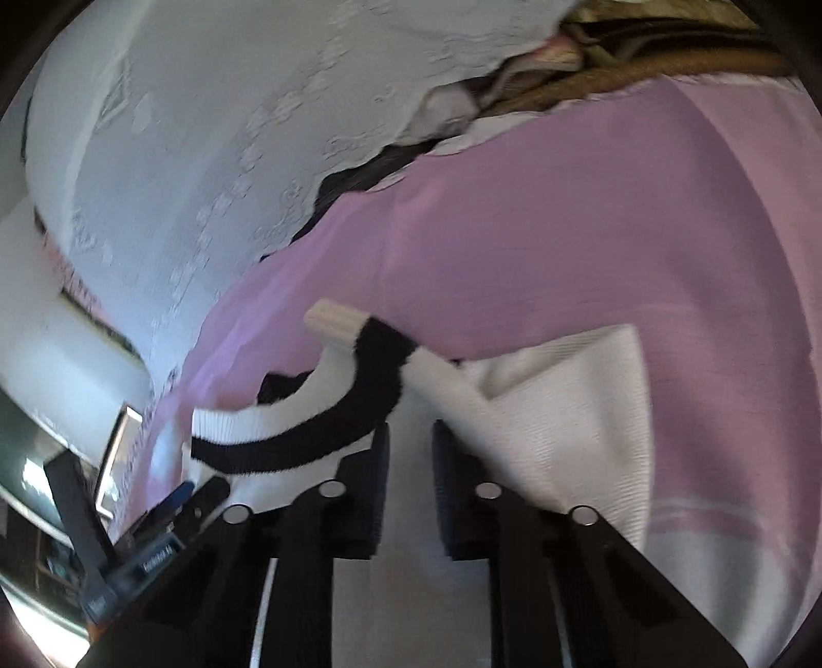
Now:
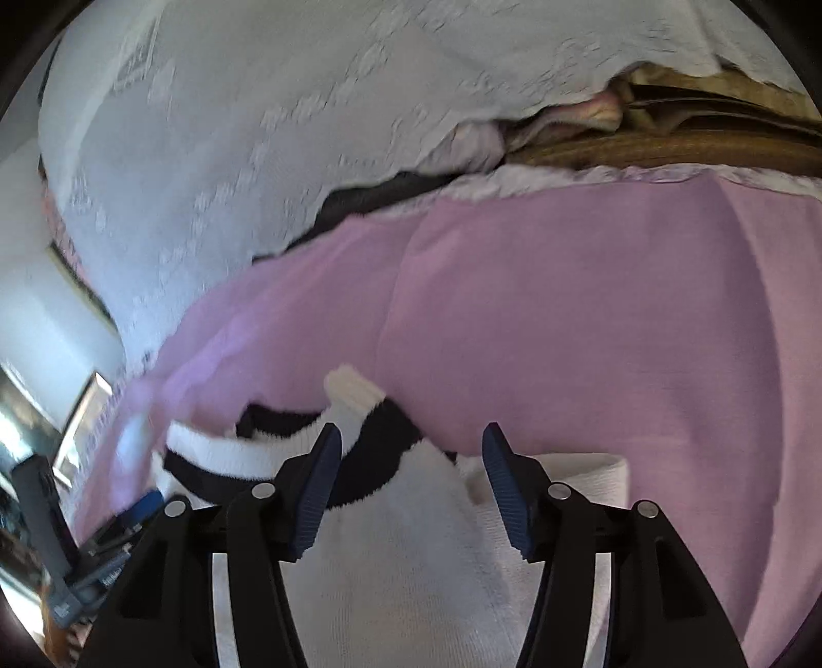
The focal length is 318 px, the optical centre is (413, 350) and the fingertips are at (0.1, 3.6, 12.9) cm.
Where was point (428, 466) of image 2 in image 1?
[431, 376]
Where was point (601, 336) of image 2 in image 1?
[586, 227]
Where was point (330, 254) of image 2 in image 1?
[329, 230]
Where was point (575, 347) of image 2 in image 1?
[563, 241]
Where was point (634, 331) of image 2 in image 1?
[616, 217]
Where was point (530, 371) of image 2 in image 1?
[524, 271]
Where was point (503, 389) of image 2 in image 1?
[502, 294]
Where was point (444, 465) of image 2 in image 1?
[448, 372]
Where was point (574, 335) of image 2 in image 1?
[560, 232]
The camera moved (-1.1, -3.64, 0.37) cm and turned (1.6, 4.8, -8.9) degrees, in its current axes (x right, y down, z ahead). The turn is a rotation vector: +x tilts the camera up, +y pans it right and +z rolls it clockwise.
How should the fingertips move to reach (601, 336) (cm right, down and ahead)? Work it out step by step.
In image 1: (586, 227)
Lens distortion: too large to triangulate
Estimated depth ≈ 13.2 cm
Right of the camera ≈ 8.9 cm
Down from the camera ≈ -0.7 cm
From the fingertips = (right, down, depth) − fingertips = (8.9, -0.7, 13.2) − (0.1, 3.6, 12.9) = (8.8, -4.3, 0.3) cm
Is that point where the fingertips would close? no
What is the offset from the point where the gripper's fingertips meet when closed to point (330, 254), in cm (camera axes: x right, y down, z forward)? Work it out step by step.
In image 1: (329, 230)
Lens distortion: too large to triangulate
Estimated depth ≈ 31.8 cm
Right of the camera ≈ -8.9 cm
Down from the camera ≈ -10.2 cm
From the fingertips = (right, down, depth) − fingertips = (-8.9, -10.2, 31.8) − (0.1, 3.6, 12.9) = (-9.0, -13.8, 18.9) cm
Is that point where the fingertips would close? no
